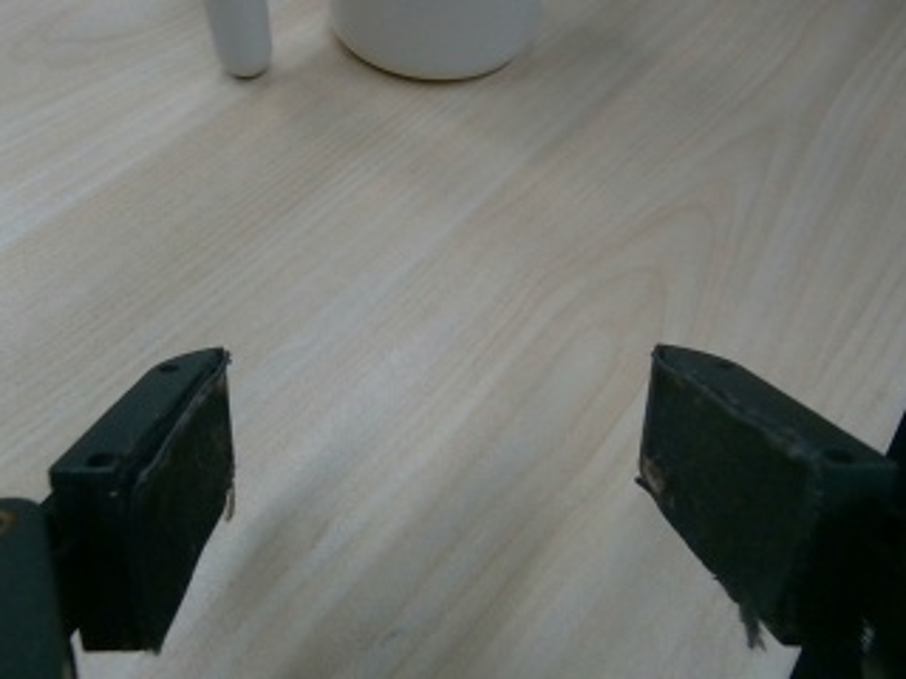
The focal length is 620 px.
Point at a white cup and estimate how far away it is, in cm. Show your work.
Position in the image: (426, 38)
Endpoints: (343, 39), (528, 39)
Apparent size = 528 - 343 = 185 px
True size: about 5.8 cm
Distance from the camera = focal length * true size / apparent size = 620 * 5.8 / 185 = 19.4 cm
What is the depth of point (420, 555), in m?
0.120
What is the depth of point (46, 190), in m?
0.165
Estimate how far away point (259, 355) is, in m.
0.142
